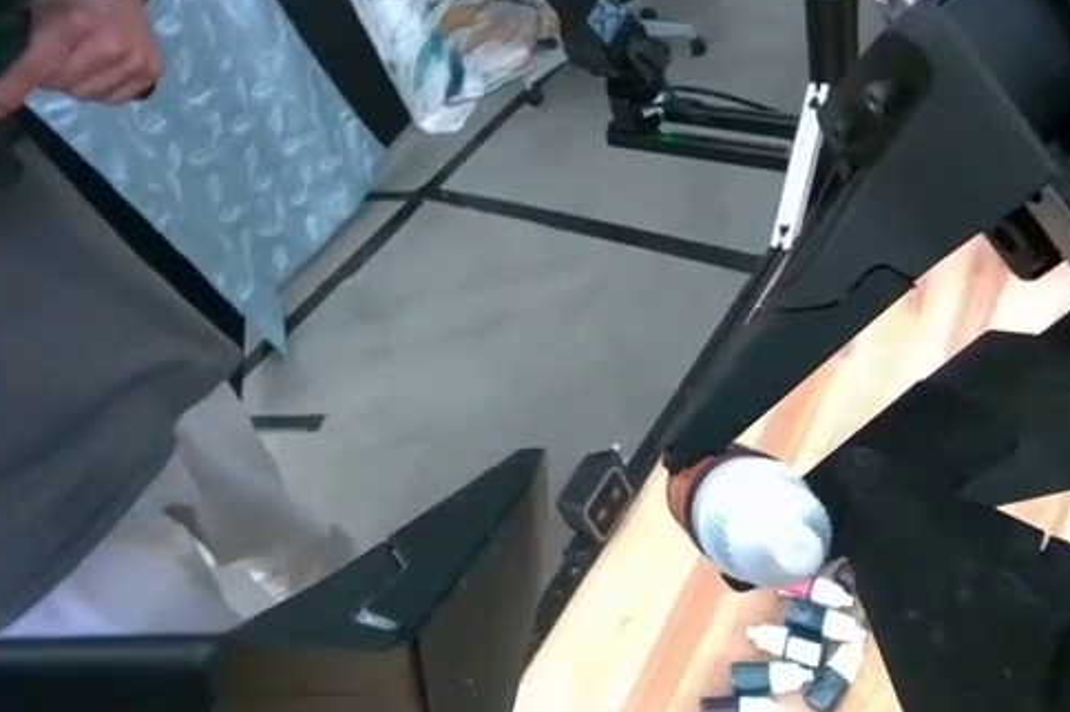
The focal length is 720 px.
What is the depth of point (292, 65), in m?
2.115
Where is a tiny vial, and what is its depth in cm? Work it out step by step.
Position in the image: (772, 637)
Edges: (747, 628), (820, 659)
Span in the image = √((820 - 747)² + (659 - 628)²) = 79 px
Actual span ≈ 4.7 cm
Depth = focal length × actual span / span in the image = 720 × 4.7 / 79 = 42.8 cm
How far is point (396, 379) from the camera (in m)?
1.901
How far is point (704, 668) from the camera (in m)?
0.451
